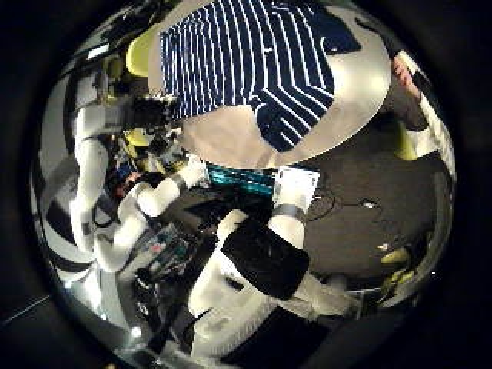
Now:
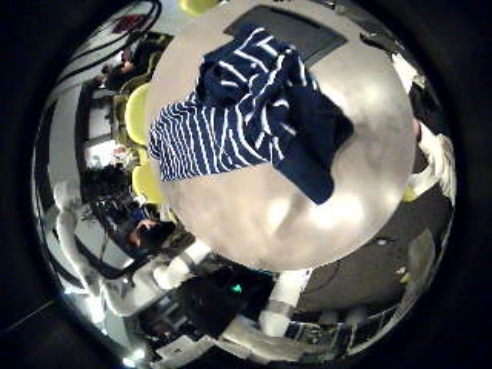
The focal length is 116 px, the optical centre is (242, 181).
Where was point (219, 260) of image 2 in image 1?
[210, 188]
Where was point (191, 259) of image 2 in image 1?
[183, 180]
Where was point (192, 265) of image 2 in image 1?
[184, 186]
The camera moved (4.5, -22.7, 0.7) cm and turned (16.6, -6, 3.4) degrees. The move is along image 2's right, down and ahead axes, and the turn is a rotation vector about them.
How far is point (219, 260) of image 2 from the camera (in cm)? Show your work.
Same point in image 1: (210, 188)
Lens distortion: too large to triangulate
Depth by eye ≈ 56.1 cm
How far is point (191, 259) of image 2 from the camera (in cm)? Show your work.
Same point in image 1: (183, 180)
Lens distortion: too large to triangulate
Depth by eye ≈ 45.8 cm
